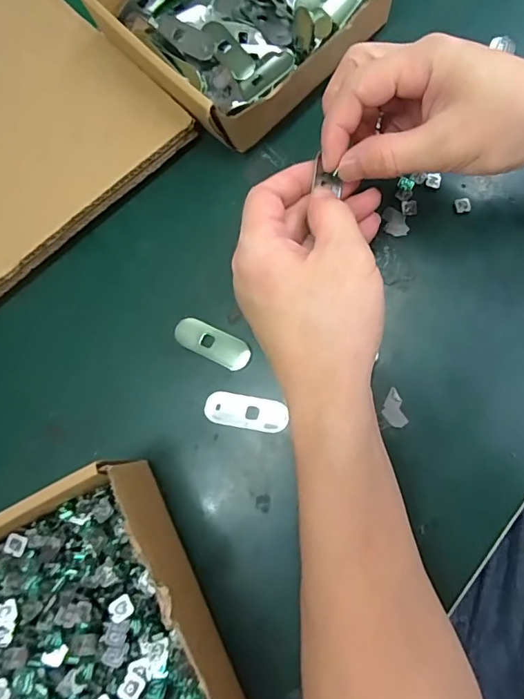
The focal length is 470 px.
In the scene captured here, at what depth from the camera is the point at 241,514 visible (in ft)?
0.941

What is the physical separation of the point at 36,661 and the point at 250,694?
0.352 ft

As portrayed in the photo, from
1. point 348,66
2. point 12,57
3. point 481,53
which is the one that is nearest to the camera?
point 481,53

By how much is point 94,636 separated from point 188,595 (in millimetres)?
57

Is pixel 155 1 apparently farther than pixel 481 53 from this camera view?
Yes

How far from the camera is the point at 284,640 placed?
0.909 ft

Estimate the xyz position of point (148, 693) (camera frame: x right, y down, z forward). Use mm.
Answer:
(-46, 155, 253)

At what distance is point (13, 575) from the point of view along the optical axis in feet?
0.912

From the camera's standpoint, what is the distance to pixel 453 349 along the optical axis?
11.13 inches

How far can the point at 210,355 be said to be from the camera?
0.301 metres

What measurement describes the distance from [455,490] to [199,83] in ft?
0.999

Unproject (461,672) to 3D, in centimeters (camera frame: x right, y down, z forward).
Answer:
(9.7, 14.6, 22.5)

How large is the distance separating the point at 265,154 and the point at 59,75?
15.1 centimetres

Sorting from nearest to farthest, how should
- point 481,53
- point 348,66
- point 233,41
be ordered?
point 481,53 < point 348,66 < point 233,41

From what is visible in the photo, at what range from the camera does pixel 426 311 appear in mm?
287

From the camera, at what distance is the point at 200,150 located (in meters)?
0.319

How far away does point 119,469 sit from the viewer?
0.256 m

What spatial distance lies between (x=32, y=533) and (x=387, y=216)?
26.9 cm

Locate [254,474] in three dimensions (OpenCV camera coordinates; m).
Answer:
(0.002, 0.068, 0.289)

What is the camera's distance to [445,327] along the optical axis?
0.285m

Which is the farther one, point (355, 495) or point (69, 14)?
point (69, 14)

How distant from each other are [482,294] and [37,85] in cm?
33.3

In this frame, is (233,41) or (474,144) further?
(233,41)
